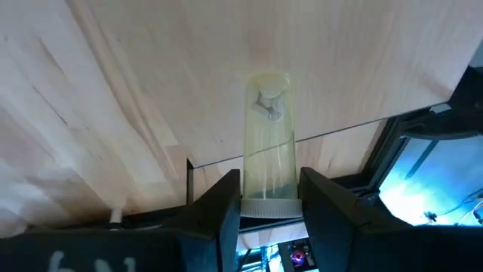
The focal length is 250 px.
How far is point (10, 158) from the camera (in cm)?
20.6
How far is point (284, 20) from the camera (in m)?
0.12
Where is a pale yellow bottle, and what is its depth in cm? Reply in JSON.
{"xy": [270, 201], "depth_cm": 9.4}
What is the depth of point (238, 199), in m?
0.09
